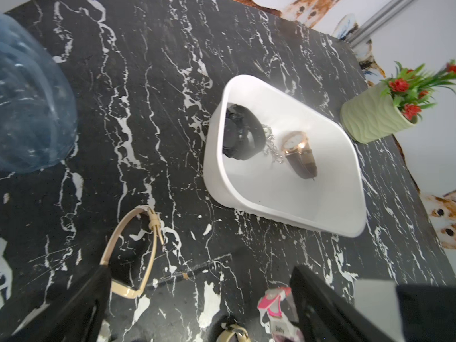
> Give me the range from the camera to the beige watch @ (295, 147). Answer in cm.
About 30.4 cm from the camera.
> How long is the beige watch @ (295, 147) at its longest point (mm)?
Best guess, 76 mm.
